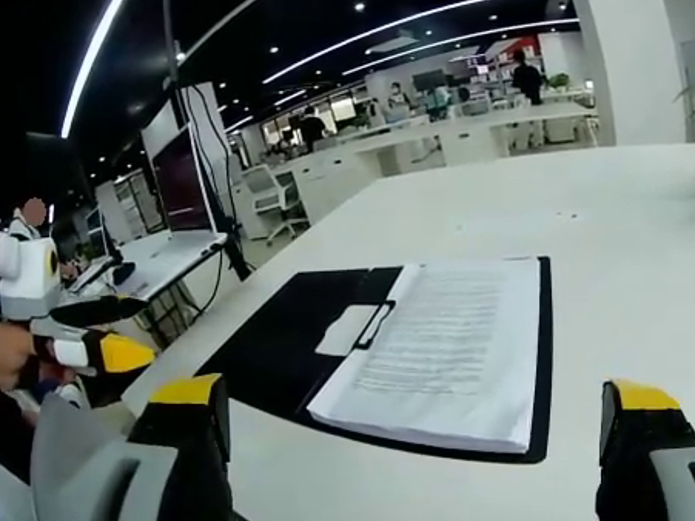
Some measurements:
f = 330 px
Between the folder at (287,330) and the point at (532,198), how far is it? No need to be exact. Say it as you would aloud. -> fifty-seven centimetres
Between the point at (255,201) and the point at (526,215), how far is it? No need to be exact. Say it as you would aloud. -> three hundred twenty-four centimetres
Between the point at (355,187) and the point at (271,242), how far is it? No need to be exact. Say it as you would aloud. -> one hundred twenty-two centimetres
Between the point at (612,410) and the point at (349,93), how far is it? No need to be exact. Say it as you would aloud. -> six hundred twenty-two centimetres
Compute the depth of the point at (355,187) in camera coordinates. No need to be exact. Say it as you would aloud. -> two hundred eighty-two centimetres
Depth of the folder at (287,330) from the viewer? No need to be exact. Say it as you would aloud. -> fifty centimetres
